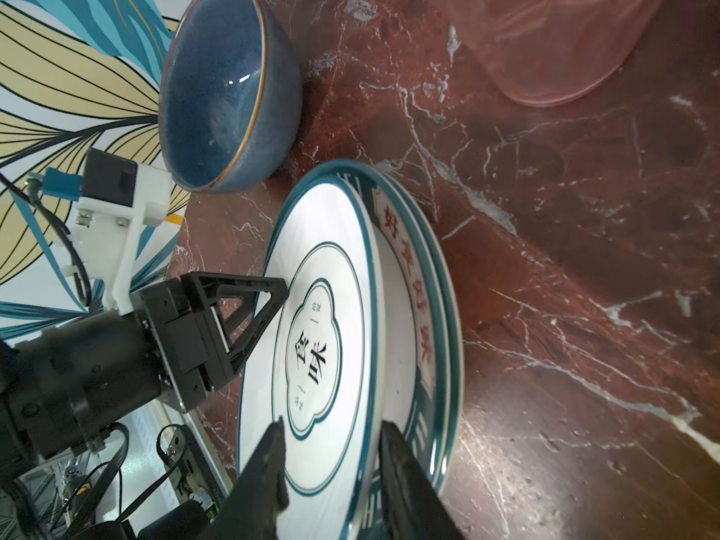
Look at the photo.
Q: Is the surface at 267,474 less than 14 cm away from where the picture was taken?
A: yes
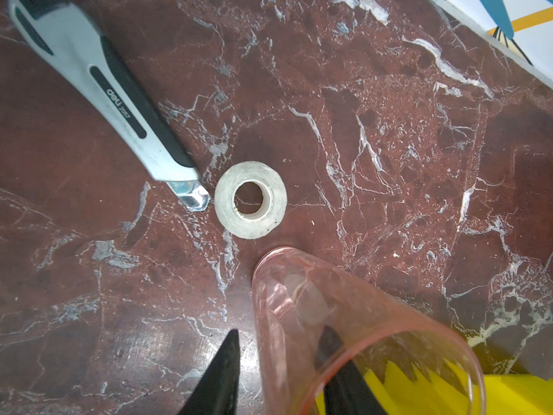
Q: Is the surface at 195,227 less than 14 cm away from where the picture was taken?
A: no
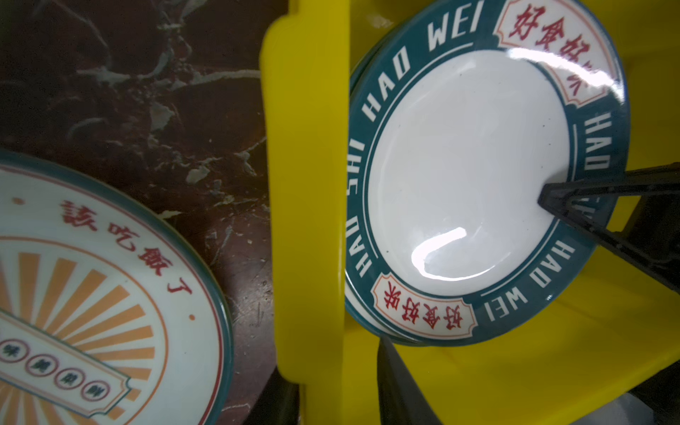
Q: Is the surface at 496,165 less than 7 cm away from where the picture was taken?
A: no
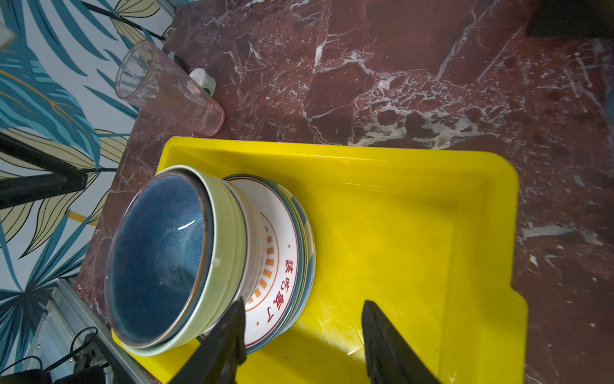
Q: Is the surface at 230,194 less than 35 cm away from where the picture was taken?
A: yes
